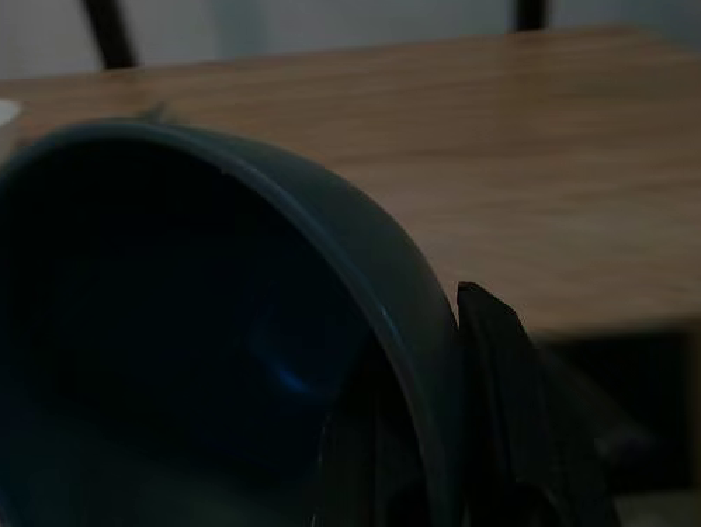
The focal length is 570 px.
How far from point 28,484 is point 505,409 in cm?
9.7

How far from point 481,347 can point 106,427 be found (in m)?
0.091

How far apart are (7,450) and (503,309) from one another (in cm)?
9.9

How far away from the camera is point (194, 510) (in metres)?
0.131

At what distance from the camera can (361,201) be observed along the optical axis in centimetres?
8.6

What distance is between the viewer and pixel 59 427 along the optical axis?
0.122m

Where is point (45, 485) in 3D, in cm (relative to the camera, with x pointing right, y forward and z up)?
(-6.0, 11.7, -4.4)

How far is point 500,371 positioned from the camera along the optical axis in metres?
0.074

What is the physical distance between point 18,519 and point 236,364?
5.4cm

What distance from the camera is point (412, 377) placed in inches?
2.56

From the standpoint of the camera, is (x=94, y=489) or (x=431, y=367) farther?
(x=94, y=489)

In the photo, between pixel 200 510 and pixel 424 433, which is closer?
pixel 424 433

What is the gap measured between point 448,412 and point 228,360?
9.0 cm

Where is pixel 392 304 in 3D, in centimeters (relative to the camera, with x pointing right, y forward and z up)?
(0.5, 6.7, -0.5)

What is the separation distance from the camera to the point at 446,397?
0.071 meters

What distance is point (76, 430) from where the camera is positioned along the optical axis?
0.407ft

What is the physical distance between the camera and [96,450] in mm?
125

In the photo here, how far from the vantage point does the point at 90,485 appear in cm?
12.2

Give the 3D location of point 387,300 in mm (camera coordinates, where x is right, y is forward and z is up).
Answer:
(4, 66, -4)

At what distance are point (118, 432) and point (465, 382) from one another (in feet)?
0.287
